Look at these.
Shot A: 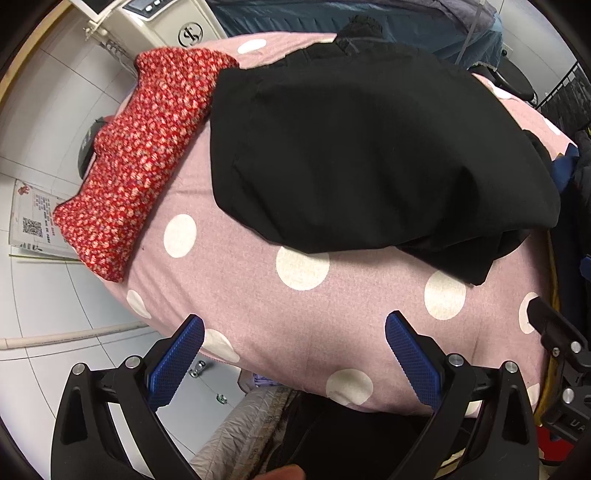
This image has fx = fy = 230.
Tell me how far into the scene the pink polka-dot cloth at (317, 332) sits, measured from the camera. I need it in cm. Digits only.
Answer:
29.6
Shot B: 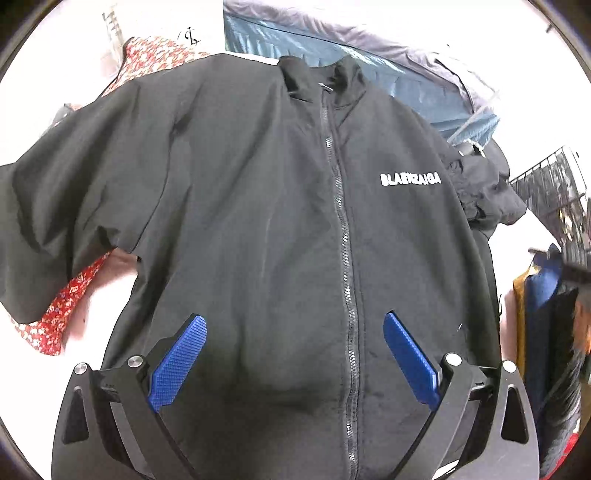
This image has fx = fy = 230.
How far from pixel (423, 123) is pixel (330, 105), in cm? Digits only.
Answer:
16.7
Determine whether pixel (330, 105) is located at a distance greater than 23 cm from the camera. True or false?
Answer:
true
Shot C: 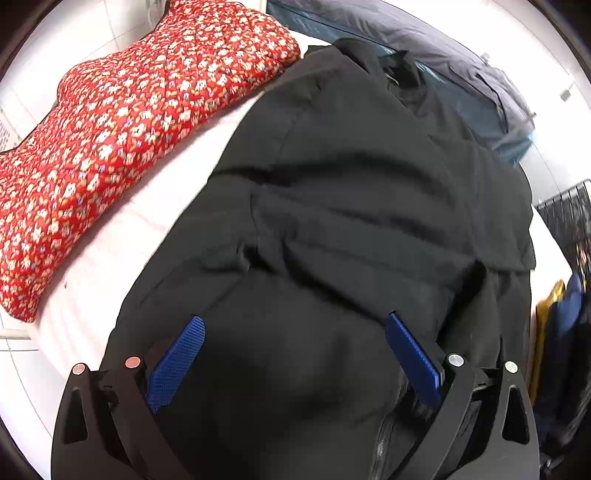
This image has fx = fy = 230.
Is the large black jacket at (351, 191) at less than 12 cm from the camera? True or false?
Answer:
false
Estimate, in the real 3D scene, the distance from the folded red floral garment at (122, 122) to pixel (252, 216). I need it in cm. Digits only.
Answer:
16.6
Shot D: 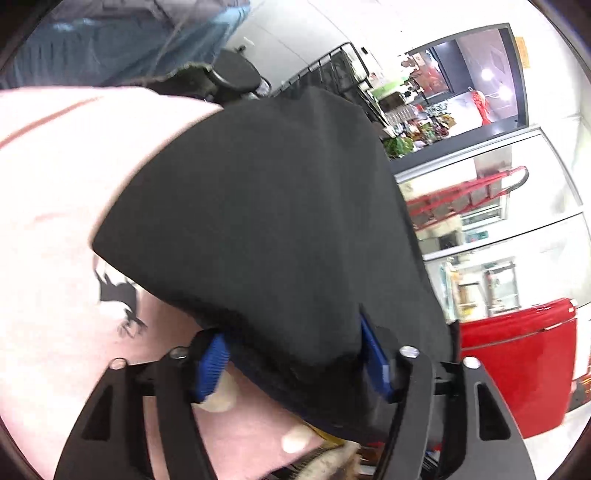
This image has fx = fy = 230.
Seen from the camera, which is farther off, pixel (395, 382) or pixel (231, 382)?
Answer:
pixel (231, 382)
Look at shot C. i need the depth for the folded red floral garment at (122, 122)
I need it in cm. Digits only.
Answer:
14.6
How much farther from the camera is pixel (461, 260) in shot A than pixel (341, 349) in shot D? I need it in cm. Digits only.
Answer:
15.5
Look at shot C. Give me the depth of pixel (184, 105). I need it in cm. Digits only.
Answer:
17.8
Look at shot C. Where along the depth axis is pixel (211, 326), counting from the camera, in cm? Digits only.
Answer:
16.2
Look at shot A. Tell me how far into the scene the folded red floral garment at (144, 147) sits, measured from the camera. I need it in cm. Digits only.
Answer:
30.8
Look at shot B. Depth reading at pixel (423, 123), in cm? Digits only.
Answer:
30.0
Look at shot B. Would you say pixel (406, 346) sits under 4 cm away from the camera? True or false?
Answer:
false
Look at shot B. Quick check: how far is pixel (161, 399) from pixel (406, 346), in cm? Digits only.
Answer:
10.0
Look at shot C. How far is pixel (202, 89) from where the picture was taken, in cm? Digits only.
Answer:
18.3
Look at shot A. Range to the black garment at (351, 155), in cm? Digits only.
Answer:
21.0
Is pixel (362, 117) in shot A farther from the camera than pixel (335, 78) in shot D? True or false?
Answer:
false
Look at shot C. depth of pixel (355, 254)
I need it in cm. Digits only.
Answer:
18.1
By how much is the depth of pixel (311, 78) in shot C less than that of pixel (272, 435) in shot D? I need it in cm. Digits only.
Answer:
6.8
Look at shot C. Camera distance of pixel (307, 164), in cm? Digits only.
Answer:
18.8
